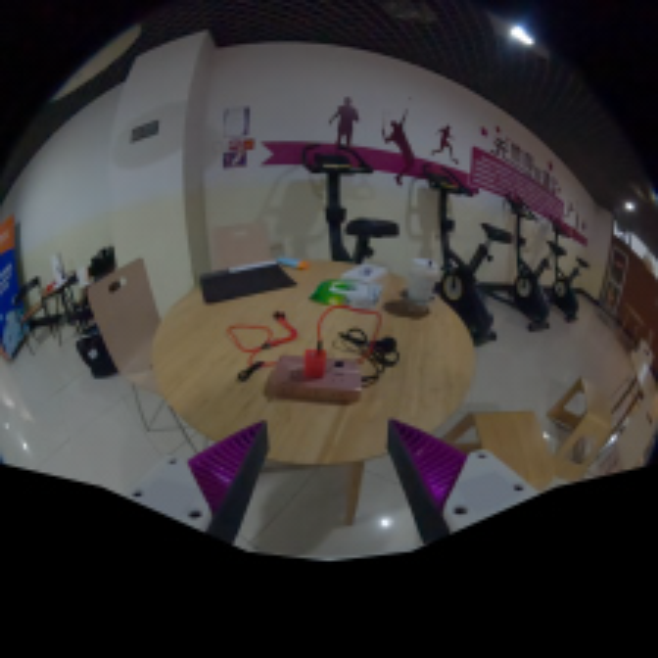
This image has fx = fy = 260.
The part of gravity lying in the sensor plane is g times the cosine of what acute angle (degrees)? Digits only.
33
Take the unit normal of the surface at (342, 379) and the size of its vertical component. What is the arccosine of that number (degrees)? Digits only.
1
